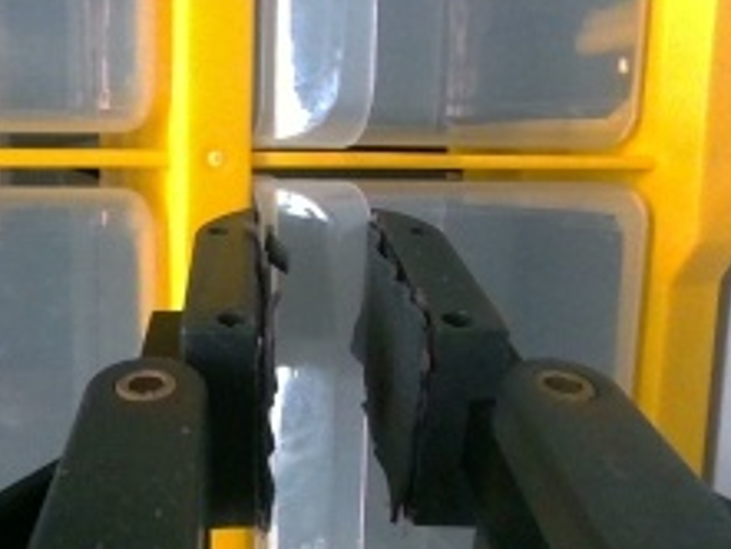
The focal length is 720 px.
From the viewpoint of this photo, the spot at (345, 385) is 0.097 m away.
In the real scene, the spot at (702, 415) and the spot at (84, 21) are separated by 0.141 m, point to point.
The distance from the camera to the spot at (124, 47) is 0.096 m.
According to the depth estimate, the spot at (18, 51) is 0.090 m from the camera.
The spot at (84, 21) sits 0.093 m from the camera.
